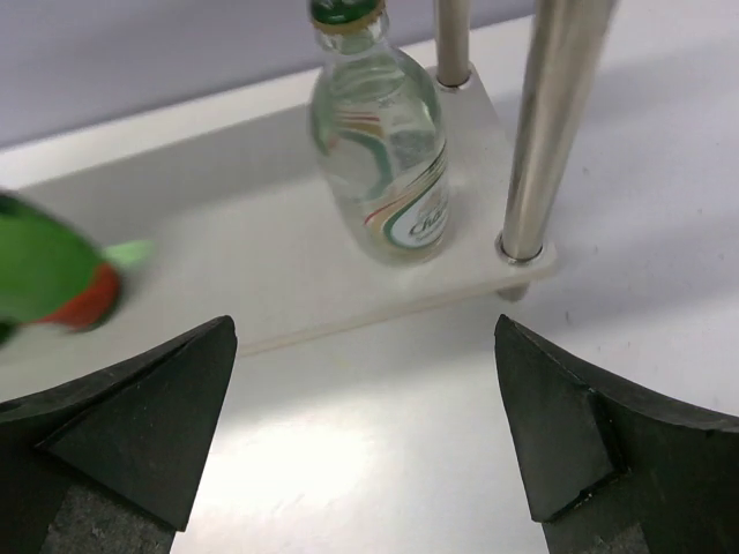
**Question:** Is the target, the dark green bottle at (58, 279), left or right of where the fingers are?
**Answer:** Left

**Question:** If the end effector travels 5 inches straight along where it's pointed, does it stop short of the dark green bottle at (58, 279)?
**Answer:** No

